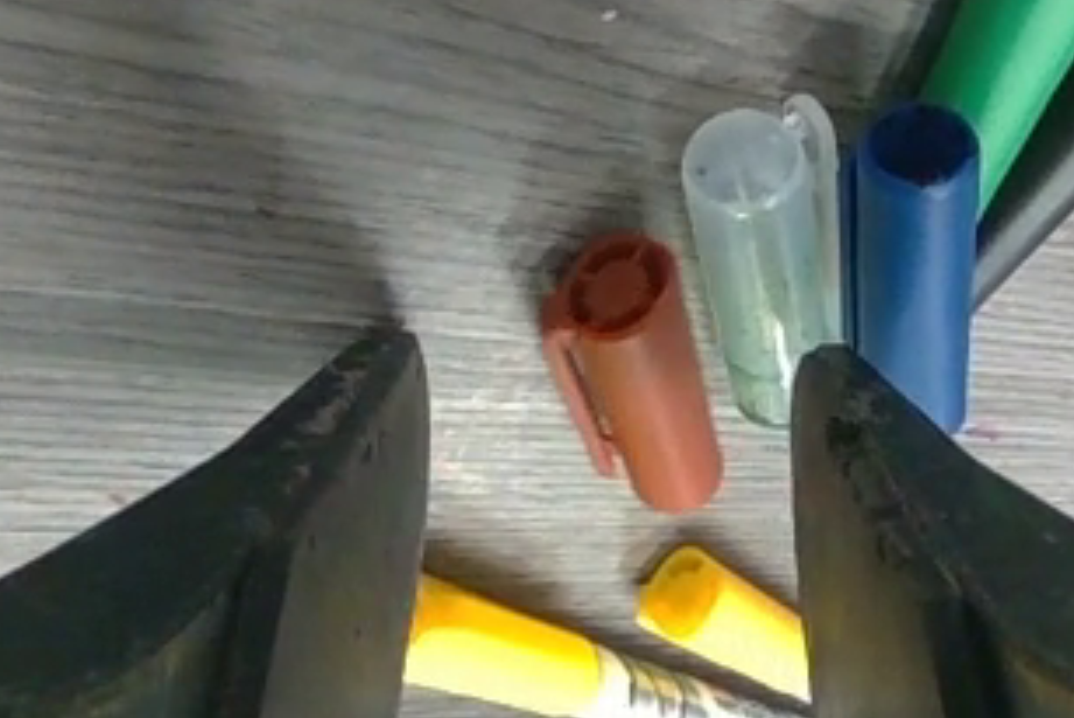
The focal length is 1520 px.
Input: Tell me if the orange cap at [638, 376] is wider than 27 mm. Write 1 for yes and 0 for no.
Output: 0
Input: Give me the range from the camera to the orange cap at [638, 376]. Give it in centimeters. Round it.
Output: 15 cm.
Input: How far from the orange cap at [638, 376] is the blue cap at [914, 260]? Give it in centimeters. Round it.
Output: 3 cm.
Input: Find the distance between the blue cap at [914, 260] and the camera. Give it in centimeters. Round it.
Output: 14 cm.
